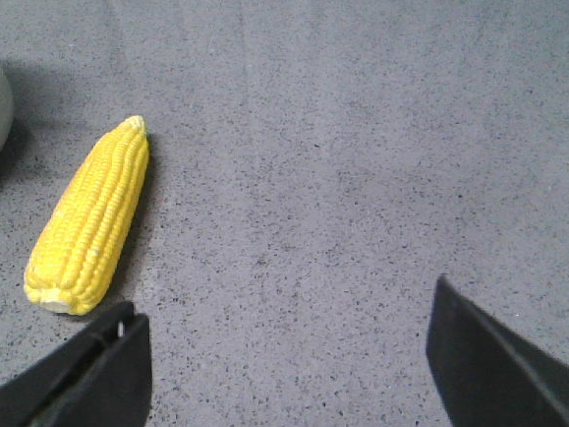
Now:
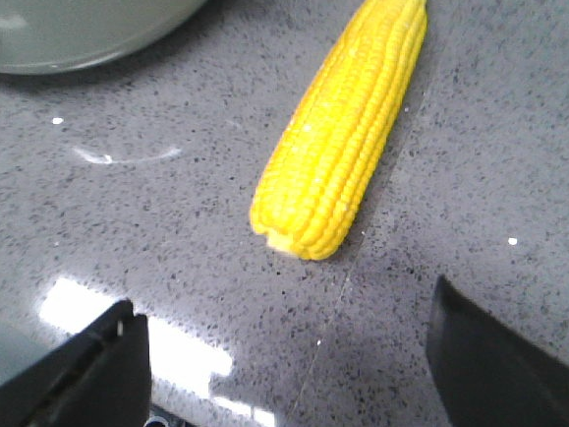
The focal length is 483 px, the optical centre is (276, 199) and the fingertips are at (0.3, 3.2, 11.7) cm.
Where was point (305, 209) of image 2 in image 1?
[59, 259]
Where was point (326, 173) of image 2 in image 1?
[75, 234]
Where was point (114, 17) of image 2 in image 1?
out of view
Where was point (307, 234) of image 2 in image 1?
[65, 277]
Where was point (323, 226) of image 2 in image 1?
[79, 268]
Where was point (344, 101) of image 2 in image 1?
[84, 190]
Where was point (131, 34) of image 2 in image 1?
out of view
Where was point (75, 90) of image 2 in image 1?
out of view
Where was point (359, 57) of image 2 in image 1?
[92, 164]
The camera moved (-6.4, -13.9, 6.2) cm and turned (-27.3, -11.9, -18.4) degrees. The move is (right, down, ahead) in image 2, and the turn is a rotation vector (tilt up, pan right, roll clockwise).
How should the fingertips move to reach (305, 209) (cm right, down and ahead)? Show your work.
Match in image 1: (59, 259)
Lens distortion: small
With the camera's turn undone = (59, 259) rotated by (27.3, 11.9, 18.4) degrees = (188, -31)
Parallax in y = -31 - 209 = -240 px
Pixels from centre = -31 - 199 = -230 px
Depth = (focal length * move down - pixels from centre * move ahead) / parallax = (483 * (-13.9) - (-230) * 6.2) / (-240) = (-6713.7 - (-1426)) / (-240) = -5287.7 / (-240) = 22.0 cm
Right of the camera = (x - centre x) * depth / focal length = (305 - 276) * 22.0 / 483 = 1.3 cm
Down from the camera = (y - centre y) * depth / focal length = (209 - 199) * 22.0 / 483 = 0.5 cm
From the fingertips = (right, down, depth) - fingertips = (1.3, 0.5, 22.0) - (0.3, 3.2, 11.7) = (1.0, -2.7, 10.3) cm
Between the fingers? no
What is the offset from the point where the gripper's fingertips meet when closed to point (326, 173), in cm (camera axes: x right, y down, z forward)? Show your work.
Match in image 1: (75, 234)
Lens distortion: small
With the camera's turn undone = (75, 234) rotated by (27.3, 11.9, 18.4) degrees = (207, -54)
Parallax in y = -54 - 173 = -227 px
Pixels from centre = -54 - 199 = -253 px
Depth = (focal length * move down - pixels from centre * move ahead) / parallax = (483 * (-13.9) - (-253) * 6.2) / (-227) = (-6713.7 - (-1568.6)) / (-227) = -5145.1 / (-227) = 22.7 cm
Right of the camera = (x - centre x) * depth / focal length = (326 - 276) * 22.7 / 483 = 2.3 cm
Down from the camera = (y - centre y) * depth / focal length = (173 - 199) * 22.7 / 483 = -1.2 cm
From the fingertips = (right, down, depth) - fingertips = (2.3, -1.2, 22.7) - (0.3, 3.2, 11.7) = (2.0, -4.4, 11.0) cm
Between the fingers? no
